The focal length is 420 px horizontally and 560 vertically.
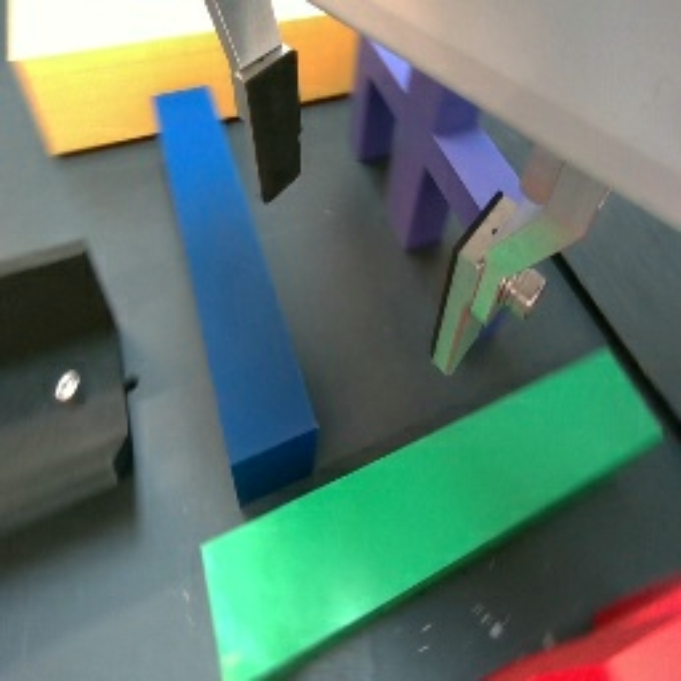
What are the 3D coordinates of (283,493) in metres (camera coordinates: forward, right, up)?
(0.195, -0.023, -0.054)

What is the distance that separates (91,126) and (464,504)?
289 mm

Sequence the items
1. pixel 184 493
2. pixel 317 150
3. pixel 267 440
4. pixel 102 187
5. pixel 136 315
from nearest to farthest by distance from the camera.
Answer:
pixel 267 440 → pixel 184 493 → pixel 136 315 → pixel 102 187 → pixel 317 150

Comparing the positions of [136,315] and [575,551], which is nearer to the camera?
[575,551]

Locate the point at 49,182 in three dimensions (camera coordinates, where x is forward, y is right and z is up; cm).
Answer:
(27.1, -18.7, 7.8)

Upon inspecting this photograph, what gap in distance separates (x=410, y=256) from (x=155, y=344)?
16.1cm

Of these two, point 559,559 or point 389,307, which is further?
point 389,307

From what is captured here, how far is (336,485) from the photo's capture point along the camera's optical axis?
16.1cm

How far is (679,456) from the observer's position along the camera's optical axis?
22.4 centimetres

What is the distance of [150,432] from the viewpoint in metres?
0.20

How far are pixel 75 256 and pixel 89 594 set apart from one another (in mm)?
109

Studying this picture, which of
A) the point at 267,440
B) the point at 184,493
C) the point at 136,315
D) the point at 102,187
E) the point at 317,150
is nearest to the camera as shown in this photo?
the point at 267,440

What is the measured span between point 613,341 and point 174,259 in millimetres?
273

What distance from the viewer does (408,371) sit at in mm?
232

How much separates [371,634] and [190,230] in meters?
0.17

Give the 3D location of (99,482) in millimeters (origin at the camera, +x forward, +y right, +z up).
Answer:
(155, -88, -40)

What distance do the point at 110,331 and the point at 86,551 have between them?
0.276ft

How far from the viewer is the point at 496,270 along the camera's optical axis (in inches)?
4.15

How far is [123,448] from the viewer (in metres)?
0.18

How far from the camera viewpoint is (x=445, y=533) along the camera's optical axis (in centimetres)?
15.7

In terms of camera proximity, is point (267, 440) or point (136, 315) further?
point (136, 315)

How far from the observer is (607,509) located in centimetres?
20.7

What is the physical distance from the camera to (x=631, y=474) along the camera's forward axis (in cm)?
21.7
